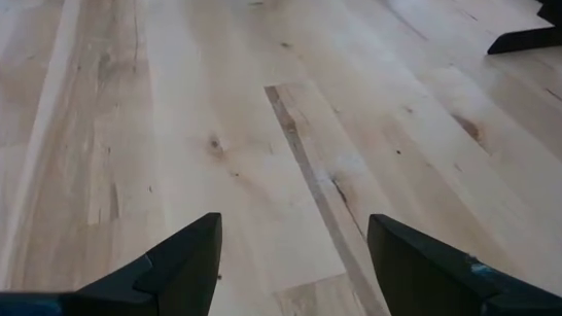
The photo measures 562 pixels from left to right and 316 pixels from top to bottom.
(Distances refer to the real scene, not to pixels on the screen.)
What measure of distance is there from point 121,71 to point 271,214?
0.640 feet

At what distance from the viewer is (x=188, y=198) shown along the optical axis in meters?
0.20

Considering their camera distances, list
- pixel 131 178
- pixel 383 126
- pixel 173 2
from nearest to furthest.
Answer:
pixel 131 178 < pixel 383 126 < pixel 173 2

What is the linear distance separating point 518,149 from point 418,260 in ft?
0.70

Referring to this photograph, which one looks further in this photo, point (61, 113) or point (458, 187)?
point (61, 113)

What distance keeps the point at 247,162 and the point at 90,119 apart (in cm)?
12.7

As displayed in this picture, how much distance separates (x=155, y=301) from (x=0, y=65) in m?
0.34

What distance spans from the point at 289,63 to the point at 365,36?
9.3 centimetres

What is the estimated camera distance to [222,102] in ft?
0.86

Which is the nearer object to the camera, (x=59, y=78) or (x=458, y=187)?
(x=458, y=187)

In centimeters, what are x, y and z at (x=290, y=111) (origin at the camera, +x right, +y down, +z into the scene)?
(0.7, -3.6, 25.8)

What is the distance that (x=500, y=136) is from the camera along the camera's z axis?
250mm

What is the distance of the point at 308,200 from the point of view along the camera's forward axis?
0.20 m

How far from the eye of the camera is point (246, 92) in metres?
0.27

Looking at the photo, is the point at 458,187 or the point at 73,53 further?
the point at 73,53

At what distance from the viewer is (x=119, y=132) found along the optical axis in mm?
236

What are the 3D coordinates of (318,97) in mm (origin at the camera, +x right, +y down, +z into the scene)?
(30, -49, 271)

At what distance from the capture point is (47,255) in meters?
0.17

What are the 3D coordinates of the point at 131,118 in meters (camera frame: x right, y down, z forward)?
(-0.113, -0.030, 0.246)

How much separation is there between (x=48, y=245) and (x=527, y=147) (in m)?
0.32

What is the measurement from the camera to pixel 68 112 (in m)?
0.25

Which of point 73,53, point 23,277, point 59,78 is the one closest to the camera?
point 23,277

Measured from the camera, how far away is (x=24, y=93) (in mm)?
261
